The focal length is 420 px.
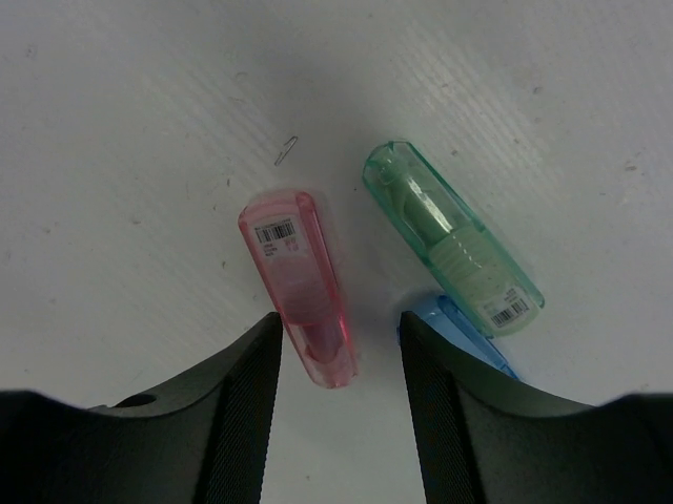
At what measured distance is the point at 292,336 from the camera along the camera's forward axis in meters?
0.161

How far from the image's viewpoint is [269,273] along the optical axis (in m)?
0.148

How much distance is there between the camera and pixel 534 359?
174 mm

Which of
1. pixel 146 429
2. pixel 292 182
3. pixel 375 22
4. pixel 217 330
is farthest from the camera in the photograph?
pixel 217 330

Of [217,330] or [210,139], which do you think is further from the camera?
[217,330]

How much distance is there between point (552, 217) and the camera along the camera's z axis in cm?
14.7

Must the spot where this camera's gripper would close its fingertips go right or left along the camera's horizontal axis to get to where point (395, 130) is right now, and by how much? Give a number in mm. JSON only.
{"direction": "right", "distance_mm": 18}

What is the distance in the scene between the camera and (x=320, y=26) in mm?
123

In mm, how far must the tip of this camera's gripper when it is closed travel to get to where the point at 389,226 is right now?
34

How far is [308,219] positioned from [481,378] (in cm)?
7.9

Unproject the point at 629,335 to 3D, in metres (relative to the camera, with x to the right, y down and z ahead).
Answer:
(0.116, 0.031, 0.167)

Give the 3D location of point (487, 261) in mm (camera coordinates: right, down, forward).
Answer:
(49, 1, 141)

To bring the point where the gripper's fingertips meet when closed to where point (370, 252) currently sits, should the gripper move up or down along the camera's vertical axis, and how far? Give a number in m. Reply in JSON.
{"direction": "up", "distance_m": 0.020}

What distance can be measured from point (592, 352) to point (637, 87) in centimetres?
10.3

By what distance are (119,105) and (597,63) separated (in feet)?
0.500

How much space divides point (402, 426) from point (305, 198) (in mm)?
118

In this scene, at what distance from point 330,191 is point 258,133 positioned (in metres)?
0.031

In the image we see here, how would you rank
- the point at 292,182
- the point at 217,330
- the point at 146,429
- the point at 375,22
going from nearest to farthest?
the point at 146,429
the point at 375,22
the point at 292,182
the point at 217,330

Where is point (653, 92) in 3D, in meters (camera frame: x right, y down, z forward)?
(0.097, -0.052, 0.128)

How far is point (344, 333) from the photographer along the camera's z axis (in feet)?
0.540

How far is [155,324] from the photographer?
0.172 m

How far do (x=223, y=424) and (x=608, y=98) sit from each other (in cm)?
14.4

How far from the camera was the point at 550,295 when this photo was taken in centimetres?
16.0

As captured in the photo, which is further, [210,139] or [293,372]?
[293,372]

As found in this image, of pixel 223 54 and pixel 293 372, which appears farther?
pixel 293 372

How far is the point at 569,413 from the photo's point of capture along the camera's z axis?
0.141 ft

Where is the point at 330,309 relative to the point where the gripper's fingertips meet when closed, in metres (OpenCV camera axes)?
(-0.004, 0.001, 0.006)
